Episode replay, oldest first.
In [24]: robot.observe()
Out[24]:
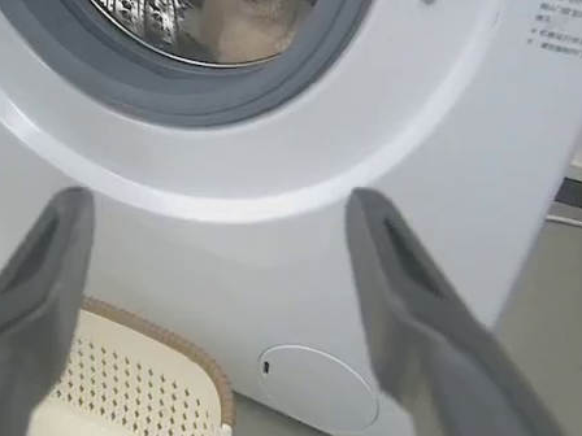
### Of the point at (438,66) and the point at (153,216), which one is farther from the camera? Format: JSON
{"value": "point at (153,216)"}

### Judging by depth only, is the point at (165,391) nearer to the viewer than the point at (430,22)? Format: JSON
{"value": false}

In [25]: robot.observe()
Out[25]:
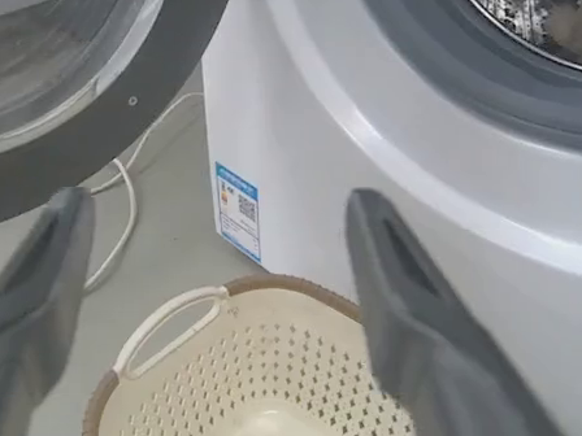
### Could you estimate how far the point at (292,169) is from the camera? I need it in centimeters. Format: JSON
{"value_cm": 60.0}

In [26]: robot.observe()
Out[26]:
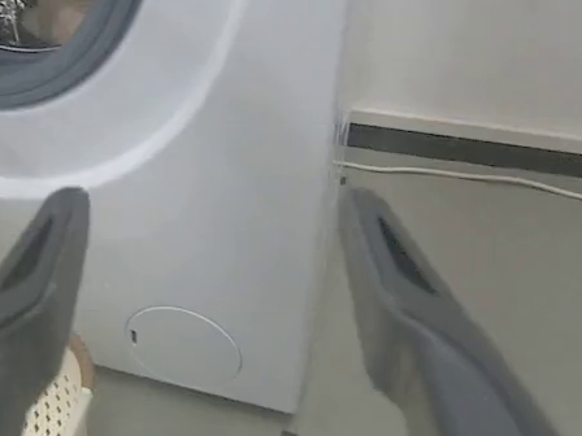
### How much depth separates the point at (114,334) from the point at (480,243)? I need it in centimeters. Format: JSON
{"value_cm": 29.6}

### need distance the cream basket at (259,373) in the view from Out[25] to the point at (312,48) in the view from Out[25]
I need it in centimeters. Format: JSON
{"value_cm": 29.8}

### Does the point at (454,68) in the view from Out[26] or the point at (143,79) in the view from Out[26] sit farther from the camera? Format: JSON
{"value": "point at (454,68) in the view from Out[26]"}

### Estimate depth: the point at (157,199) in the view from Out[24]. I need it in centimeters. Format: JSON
{"value_cm": 54.6}

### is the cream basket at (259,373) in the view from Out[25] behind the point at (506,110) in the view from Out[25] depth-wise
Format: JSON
{"value": true}

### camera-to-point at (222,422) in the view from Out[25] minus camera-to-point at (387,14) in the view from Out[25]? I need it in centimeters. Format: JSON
{"value_cm": 13.3}

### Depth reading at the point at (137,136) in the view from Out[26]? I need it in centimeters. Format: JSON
{"value_cm": 48.0}

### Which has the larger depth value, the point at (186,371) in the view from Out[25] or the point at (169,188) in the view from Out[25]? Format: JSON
{"value": "point at (169,188) in the view from Out[25]"}

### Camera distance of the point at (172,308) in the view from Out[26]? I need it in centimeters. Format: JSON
{"value_cm": 57.0}

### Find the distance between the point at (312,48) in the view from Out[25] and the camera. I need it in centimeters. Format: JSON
{"value_cm": 53.0}

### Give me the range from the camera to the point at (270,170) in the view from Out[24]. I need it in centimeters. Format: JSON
{"value_cm": 49.2}

